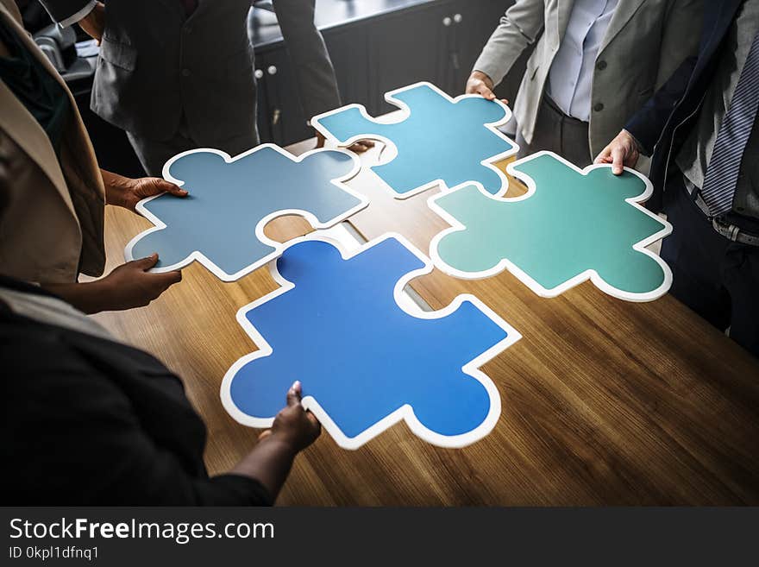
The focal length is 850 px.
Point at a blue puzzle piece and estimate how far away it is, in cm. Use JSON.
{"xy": [366, 349], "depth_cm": 153.8}
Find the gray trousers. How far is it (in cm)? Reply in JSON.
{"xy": [182, 144], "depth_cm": 236.9}
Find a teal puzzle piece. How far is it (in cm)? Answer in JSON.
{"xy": [557, 231], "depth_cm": 175.7}
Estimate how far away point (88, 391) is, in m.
1.077
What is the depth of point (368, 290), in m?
1.644
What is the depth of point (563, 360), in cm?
167.1
